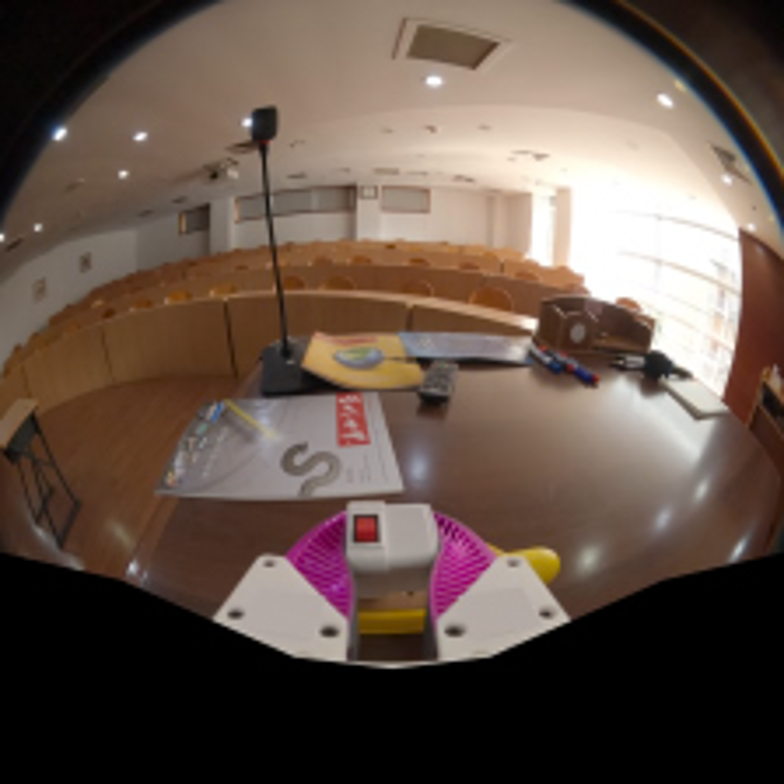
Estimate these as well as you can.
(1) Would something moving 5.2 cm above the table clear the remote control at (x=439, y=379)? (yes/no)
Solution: Yes.
